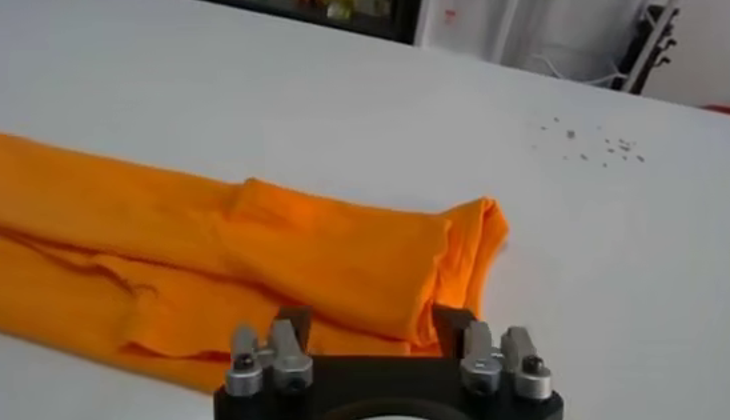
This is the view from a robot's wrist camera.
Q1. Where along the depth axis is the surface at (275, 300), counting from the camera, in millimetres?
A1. 272 mm

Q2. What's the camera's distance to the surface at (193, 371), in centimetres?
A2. 23.1 cm

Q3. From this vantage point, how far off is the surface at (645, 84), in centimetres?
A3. 179.6 cm

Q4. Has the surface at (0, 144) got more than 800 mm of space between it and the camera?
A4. Nope

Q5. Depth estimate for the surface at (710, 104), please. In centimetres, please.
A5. 176.9 cm

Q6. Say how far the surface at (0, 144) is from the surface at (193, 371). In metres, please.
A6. 0.268 m

